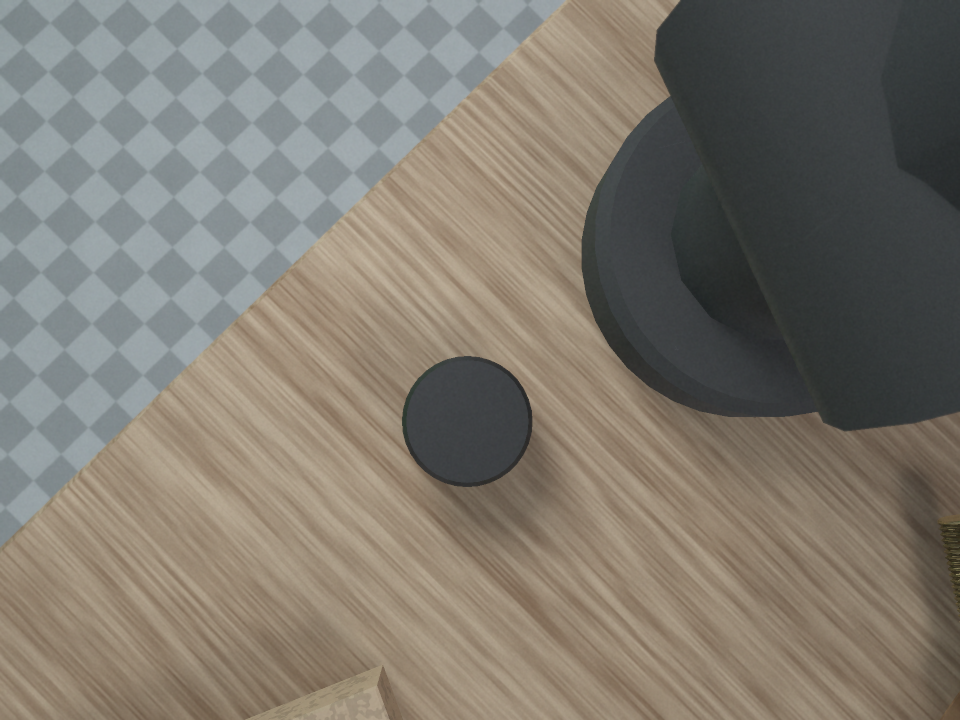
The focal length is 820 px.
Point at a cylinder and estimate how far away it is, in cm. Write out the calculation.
Pixel: (467, 421)
Edge pixels: (402, 421), (532, 421)
Size in the image = 532 − 402 = 130 px
Real size ≈ 4.0 cm
Distance = focal length × real size ÷ size in the image = 820 × 4.0 ÷ 130 = 25.2 cm
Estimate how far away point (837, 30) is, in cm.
13.7
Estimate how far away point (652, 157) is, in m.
0.25
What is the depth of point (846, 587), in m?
0.28
